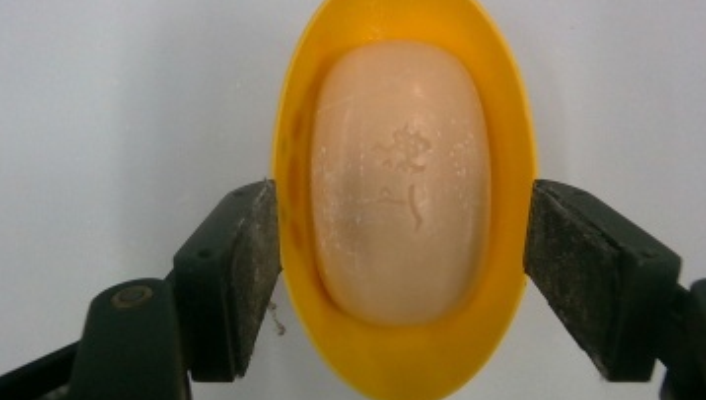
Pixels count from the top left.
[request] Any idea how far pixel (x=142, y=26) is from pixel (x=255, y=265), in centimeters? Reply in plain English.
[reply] The direct distance between pixel (x=142, y=26) and pixel (x=255, y=265) works out to 14.7 cm.
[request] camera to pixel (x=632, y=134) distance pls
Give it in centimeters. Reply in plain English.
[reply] Pixel (x=632, y=134) sits 17.1 cm from the camera.
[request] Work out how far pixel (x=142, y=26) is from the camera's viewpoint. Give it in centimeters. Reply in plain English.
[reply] Along the camera's viewing axis, pixel (x=142, y=26) is 18.1 cm out.
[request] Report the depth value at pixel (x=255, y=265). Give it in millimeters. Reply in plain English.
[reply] The distance between the lens and pixel (x=255, y=265) is 82 mm.
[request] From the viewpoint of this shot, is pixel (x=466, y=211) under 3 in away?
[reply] no
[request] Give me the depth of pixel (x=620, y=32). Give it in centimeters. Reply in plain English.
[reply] Pixel (x=620, y=32) is at a depth of 17.2 cm.
